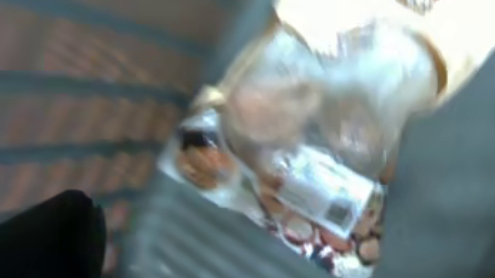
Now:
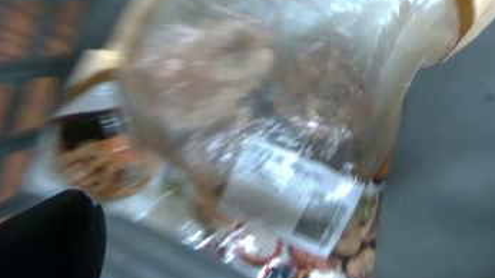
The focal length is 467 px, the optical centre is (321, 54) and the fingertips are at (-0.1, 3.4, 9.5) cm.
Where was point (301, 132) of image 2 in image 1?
[336, 148]
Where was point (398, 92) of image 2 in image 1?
[398, 130]
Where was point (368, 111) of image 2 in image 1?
[379, 136]
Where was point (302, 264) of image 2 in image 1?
[328, 245]
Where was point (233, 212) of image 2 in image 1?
[285, 201]
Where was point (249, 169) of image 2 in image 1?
[299, 170]
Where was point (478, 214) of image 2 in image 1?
[451, 221]
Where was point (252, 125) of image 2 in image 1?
[305, 141]
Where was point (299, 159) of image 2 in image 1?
[333, 164]
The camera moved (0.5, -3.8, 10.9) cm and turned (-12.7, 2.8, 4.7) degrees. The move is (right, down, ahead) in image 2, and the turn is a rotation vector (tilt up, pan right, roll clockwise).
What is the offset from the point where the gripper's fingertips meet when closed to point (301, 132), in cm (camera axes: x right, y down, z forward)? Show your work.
Same point in image 1: (336, 148)
Lens distortion: small
Corrected for the turn = (336, 148) rotated by (12.7, -2.8, -4.7) degrees = (316, 43)
Disparity in y = 43 - 132 = -89 px
Pixels from centre = 43 - 54 = -11 px
Depth = (focal length · move down - pixels from centre · move ahead) / disparity = (467 · (-3.8) - (-11) · 10.9) / (-89) = (-1774.6 - (-119.9)) / (-89) = -1654.7 / (-89) = 18.6 cm
Right of the camera = (x - centre x) · depth / focal length = (301 - 321) · 18.6 / 467 = -0.8 cm
Down from the camera = (y - centre y) · depth / focal length = (132 - 54) · 18.6 / 467 = 3.1 cm
From the fingertips = (right, down, depth) - fingertips = (-0.8, 3.1, 18.6) - (-0.1, 3.4, 9.5) = (-0.7, -0.3, 9.1) cm
Between the fingers? no
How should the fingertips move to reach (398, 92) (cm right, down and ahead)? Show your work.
Same point in image 1: (398, 130)
Lens distortion: small
Corrected for the turn = (398, 130) rotated by (12.7, -2.8, -4.7) degrees = (376, 20)
Disparity in y = 20 - 92 = -72 px
Pixels from centre = 20 - 54 = -34 px
Depth = (focal length · move down - pixels from centre · move ahead) / disparity = (467 · (-3.8) - (-34) · 10.9) / (-72) = (-1774.6 - (-370.6)) / (-72) = -1404 / (-72) = 19.5 cm
Right of the camera = (x - centre x) · depth / focal length = (398 - 321) · 19.5 / 467 = 3.2 cm
Down from the camera = (y - centre y) · depth / focal length = (92 - 54) · 19.5 / 467 = 1.6 cm
From the fingertips = (right, down, depth) - fingertips = (3.2, 1.6, 19.5) - (-0.1, 3.4, 9.5) = (3.3, -1.8, 10.0) cm
Between the fingers? no
